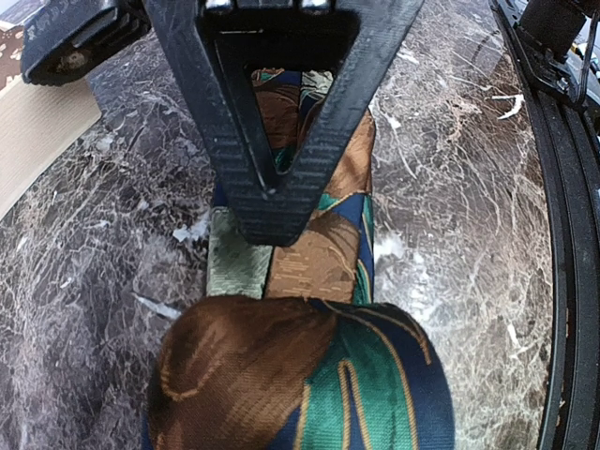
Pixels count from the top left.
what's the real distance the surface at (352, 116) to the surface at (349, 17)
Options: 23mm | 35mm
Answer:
23mm
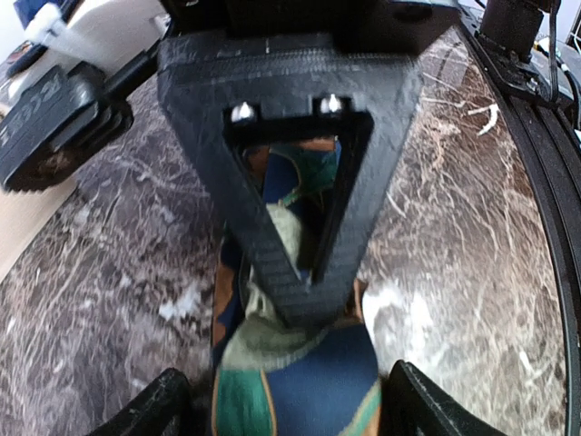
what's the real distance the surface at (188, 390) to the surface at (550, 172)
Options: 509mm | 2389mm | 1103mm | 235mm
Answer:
235mm
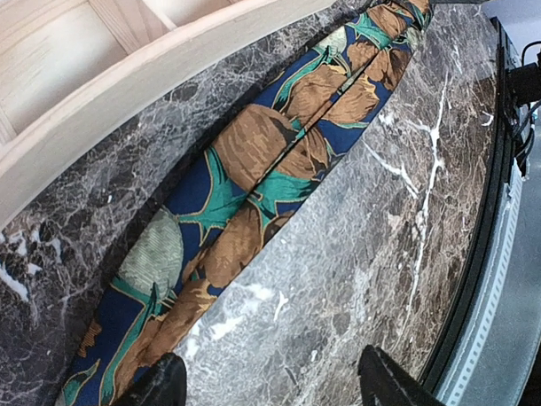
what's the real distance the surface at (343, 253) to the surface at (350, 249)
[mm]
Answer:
7mm
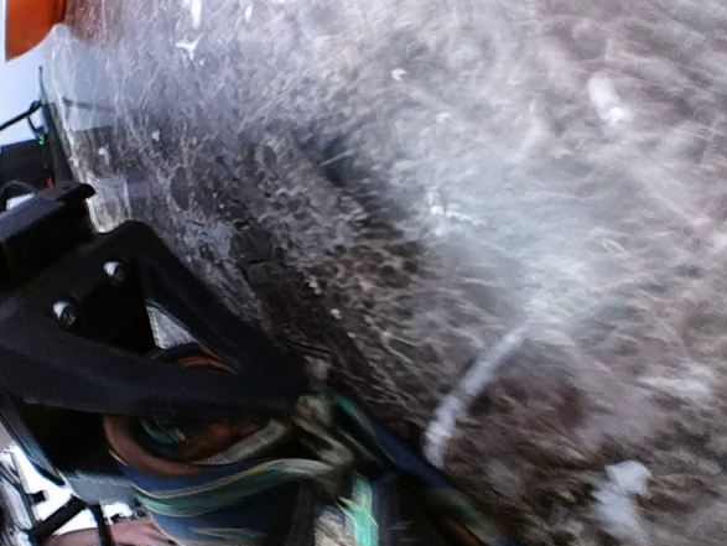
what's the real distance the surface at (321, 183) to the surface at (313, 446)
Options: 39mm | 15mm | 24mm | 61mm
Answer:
61mm
